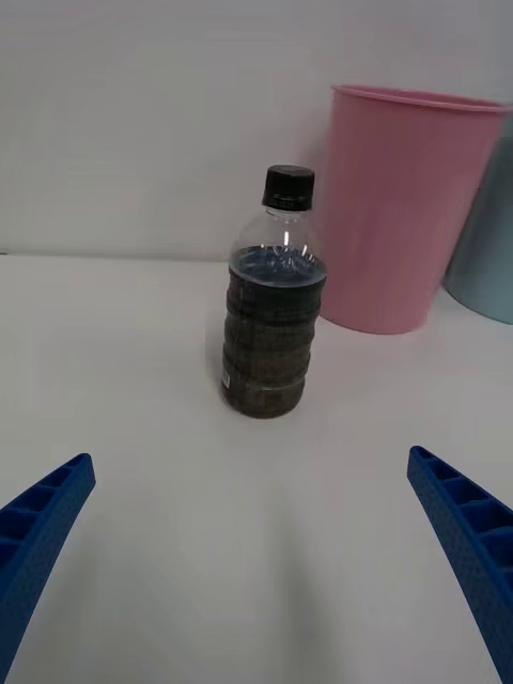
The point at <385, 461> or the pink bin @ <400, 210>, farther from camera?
the pink bin @ <400, 210>
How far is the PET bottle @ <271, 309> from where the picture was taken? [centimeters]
roughly 27.6 centimeters
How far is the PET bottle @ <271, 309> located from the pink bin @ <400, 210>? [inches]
roughly 7.5 inches
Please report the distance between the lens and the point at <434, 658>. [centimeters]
roughly 20.0 centimeters
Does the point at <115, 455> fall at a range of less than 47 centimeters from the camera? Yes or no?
yes
